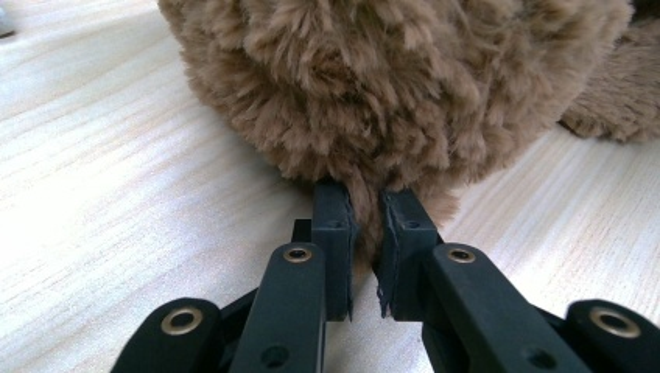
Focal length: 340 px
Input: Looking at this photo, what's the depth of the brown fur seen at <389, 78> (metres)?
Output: 0.066 meters.
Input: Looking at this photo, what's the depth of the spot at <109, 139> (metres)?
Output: 0.117 meters.
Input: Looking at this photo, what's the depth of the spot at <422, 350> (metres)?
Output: 0.099 meters.
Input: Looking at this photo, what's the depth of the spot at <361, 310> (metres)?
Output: 0.097 meters.
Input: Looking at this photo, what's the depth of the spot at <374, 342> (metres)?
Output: 0.097 meters.
